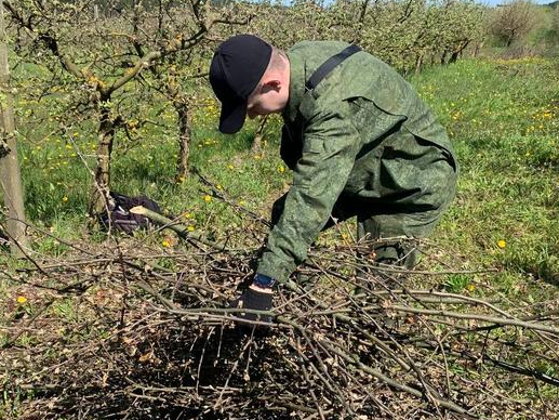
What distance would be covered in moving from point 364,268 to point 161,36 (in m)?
3.63

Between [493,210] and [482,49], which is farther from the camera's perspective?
[482,49]

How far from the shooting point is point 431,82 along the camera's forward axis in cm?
1753

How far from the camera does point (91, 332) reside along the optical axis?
2.69m

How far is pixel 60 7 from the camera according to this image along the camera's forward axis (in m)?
4.27

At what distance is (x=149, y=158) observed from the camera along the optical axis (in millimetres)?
6737

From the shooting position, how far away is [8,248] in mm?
4244

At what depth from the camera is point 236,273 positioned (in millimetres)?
2249

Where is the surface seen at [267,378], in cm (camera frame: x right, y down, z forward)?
(-5, 67, 216)

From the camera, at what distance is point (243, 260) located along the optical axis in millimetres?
2303

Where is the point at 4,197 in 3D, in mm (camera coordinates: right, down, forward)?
(-2105, -95, 4093)

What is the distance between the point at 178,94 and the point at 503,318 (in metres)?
4.15

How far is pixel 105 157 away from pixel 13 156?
0.83 meters

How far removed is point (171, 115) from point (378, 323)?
469 centimetres

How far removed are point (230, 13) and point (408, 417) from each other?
4435 mm

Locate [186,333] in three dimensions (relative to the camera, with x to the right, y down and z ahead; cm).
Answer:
(-41, 54, 234)

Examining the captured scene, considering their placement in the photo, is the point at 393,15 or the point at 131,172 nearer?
the point at 131,172

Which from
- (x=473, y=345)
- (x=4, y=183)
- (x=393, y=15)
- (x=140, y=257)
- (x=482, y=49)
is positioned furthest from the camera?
(x=482, y=49)

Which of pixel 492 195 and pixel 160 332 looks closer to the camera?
pixel 160 332

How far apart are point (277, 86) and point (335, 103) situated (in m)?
0.23

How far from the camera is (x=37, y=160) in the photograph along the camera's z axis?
665 centimetres

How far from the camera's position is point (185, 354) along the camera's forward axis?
237cm

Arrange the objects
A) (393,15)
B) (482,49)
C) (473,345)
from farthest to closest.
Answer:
(482,49), (393,15), (473,345)
